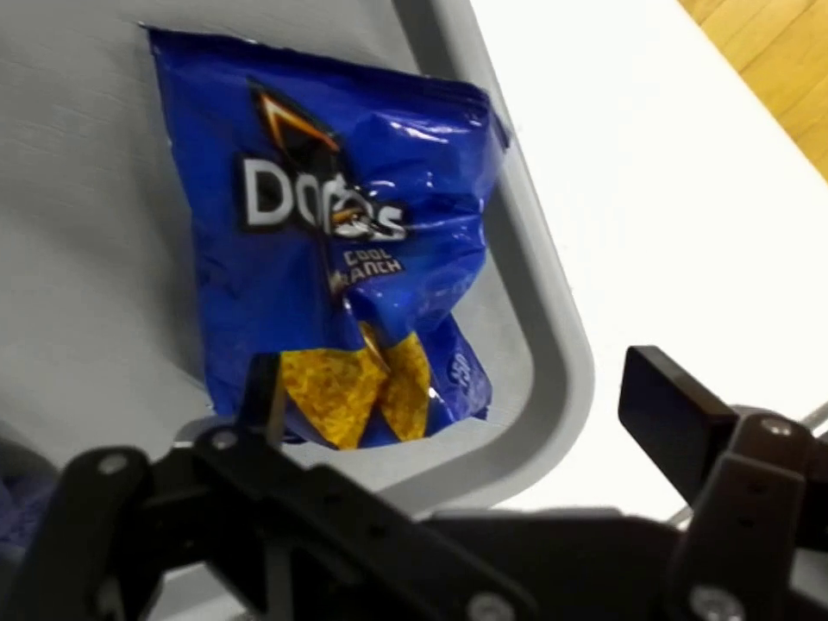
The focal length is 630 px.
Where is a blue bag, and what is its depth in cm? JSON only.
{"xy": [338, 153], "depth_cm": 17.4}
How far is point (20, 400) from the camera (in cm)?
25.7
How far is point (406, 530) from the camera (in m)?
0.082
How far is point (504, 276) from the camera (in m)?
0.247
